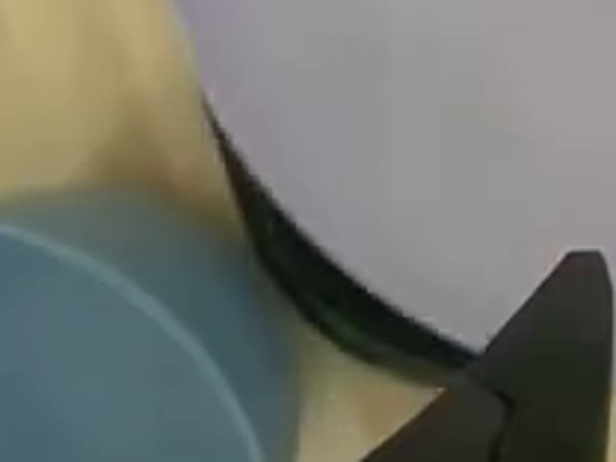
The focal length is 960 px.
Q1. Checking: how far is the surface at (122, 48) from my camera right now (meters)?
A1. 0.323 m.

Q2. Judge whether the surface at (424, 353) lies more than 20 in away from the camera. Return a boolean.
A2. False

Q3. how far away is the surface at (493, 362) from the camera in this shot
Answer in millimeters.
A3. 77 mm.

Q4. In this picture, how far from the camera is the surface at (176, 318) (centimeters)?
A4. 27.2 cm.

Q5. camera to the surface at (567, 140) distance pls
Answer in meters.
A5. 0.267 m.

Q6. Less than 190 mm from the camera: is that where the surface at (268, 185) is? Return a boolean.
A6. False

